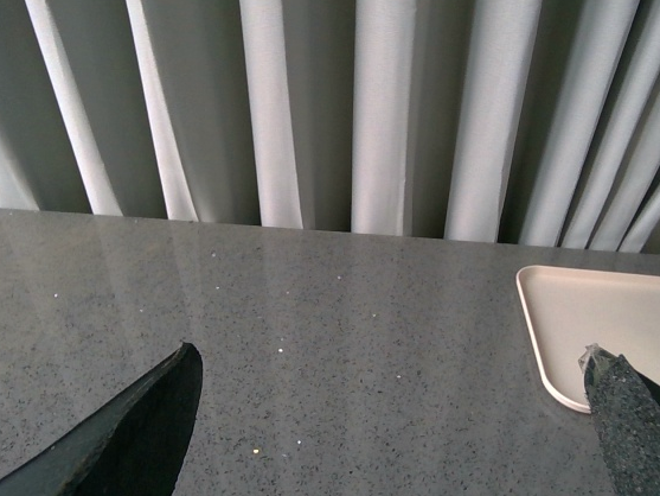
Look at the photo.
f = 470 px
What's the camera depth reading for the pale pleated curtain located at <359, 89> in centimetres? No need to be exact.
56
what is distance of pixel <81, 120> to the camera
Give it in centimetres. No need to be exact.
62
Pixel <391, 297> — depth in centimetres? No need to be exact.
53
For this image, is pixel <544, 87> less than 30 centimetres away from the camera?
No
